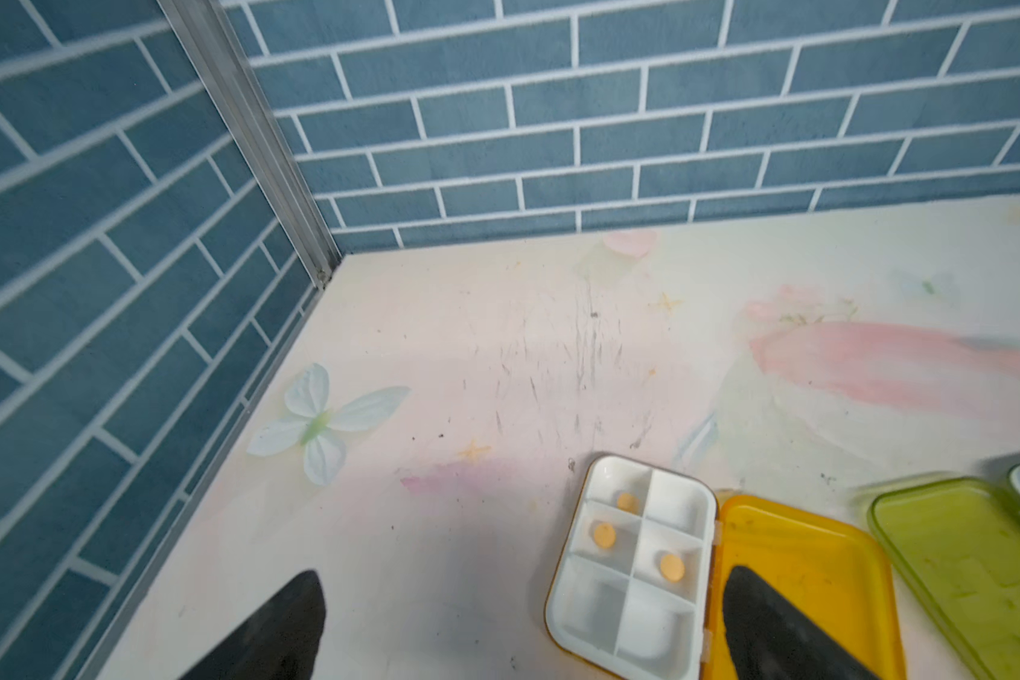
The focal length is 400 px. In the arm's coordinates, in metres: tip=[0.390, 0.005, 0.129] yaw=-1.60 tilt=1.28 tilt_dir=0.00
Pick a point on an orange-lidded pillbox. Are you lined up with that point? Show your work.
Orange-lidded pillbox: pixel (637, 569)
Where the gripper would land, going straight down: (552, 678)
Error right in the picture ≈ 0.045 m
Error up in the picture ≈ 0.039 m
Picture right, in the arm's axes = (cos(yaw), sin(yaw)) = (cos(-1.60), sin(-1.60)) = (-0.029, -1.000)
Picture up, in the arm's axes = (-sin(yaw), cos(yaw)) = (1.000, -0.029)
Move = error right × picture right + error up × picture up = 0.045 × (-0.029, -1.000) + 0.039 × (1.000, -0.029) = (0.038, -0.046) m
Target = tip + move = (0.390, 0.005) + (0.038, -0.046) = (0.428, -0.041) m
Length of the move = √(0.038² + (-0.046)²) = 0.060 m
Lined up (within 0.02 m)? 0.060 ≥ 0.02, so no
